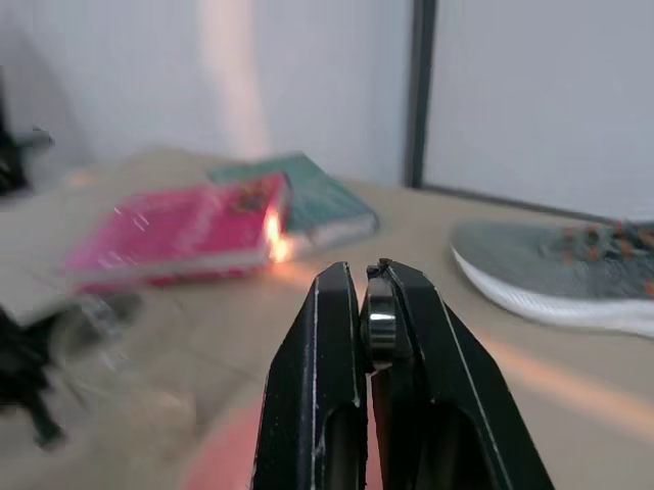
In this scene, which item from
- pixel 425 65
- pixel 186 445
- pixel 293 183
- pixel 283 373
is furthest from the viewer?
pixel 425 65

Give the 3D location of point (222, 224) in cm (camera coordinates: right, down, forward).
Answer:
(-10.8, -2.3, 43.6)

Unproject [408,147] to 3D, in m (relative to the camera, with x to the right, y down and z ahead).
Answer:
(0.176, -0.201, 0.824)

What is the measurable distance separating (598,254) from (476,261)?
101 millimetres

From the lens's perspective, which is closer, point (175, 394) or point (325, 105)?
point (175, 394)

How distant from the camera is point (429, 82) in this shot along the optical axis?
0.767 m

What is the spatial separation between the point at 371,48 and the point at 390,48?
38mm

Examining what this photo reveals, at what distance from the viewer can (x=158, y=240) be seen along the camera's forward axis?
1.445ft

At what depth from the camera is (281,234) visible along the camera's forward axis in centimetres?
45.6

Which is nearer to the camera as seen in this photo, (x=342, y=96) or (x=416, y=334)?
(x=416, y=334)

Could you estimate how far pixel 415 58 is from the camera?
76.7cm

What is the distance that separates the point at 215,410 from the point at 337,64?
721mm

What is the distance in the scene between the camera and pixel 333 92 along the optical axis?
84.1 cm

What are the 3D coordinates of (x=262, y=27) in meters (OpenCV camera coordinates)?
(-0.124, -0.454, 0.826)

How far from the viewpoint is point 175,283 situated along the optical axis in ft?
1.482

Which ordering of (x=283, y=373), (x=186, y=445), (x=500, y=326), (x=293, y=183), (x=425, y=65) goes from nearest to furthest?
1. (x=283, y=373)
2. (x=186, y=445)
3. (x=500, y=326)
4. (x=293, y=183)
5. (x=425, y=65)

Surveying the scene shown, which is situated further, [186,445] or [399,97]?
[399,97]

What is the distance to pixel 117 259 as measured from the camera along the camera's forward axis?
0.428m

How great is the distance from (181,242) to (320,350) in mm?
392

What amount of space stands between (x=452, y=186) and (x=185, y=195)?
1.753 feet

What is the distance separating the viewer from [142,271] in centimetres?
41.9

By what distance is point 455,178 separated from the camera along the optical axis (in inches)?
31.80

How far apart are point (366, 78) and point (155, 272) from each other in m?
0.600
